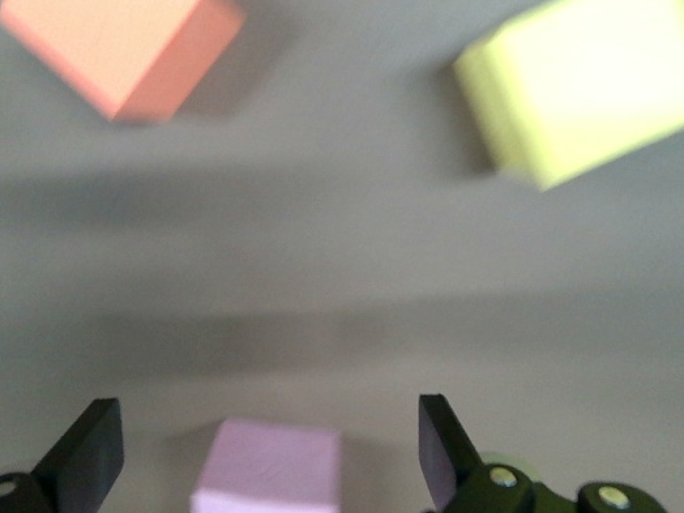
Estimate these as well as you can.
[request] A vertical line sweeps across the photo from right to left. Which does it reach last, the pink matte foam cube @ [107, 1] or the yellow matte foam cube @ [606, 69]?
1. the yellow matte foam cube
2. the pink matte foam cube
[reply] 2
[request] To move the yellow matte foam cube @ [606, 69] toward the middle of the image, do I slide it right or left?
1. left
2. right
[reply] 1
